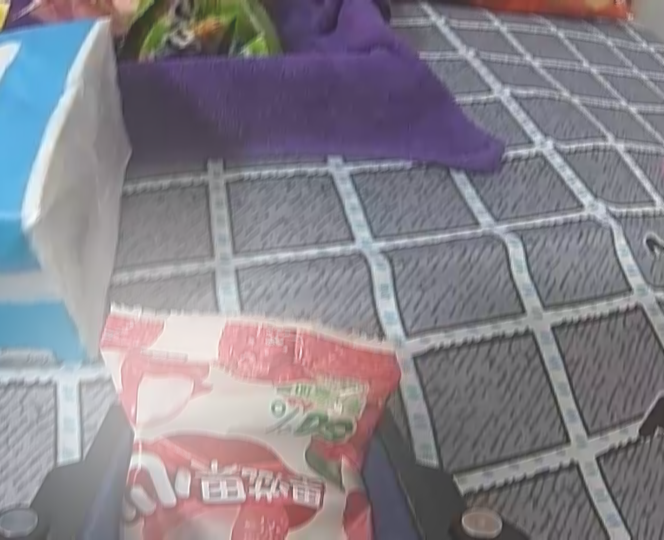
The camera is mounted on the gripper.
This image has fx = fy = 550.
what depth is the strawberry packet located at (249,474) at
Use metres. 0.095
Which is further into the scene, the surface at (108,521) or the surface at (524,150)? surface at (524,150)
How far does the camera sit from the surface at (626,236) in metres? 0.174
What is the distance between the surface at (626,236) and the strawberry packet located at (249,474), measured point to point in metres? 0.153
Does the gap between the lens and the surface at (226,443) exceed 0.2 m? No
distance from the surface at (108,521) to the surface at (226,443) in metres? 0.026
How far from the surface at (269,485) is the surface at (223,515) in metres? 0.010
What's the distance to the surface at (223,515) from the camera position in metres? 0.092
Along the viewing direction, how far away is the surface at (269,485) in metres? 0.096
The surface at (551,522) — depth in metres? 0.111
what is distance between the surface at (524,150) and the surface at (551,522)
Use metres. 0.140
